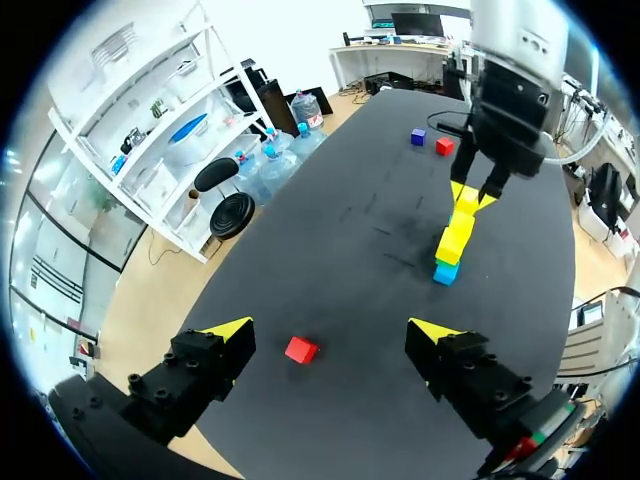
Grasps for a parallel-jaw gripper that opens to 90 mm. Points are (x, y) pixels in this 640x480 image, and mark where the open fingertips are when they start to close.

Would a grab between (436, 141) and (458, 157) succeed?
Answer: Yes

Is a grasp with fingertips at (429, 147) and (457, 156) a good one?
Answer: Yes

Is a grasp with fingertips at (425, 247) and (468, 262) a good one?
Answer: Yes

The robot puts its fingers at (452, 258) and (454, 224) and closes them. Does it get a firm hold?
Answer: No

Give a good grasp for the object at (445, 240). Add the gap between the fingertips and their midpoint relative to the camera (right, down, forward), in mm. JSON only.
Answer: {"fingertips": [[434, 236], [469, 253]], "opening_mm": 55, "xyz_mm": [161, 1, 244]}

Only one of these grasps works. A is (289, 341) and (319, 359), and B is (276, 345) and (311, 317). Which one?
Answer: A

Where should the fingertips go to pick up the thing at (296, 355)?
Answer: [[300, 330], [306, 369]]

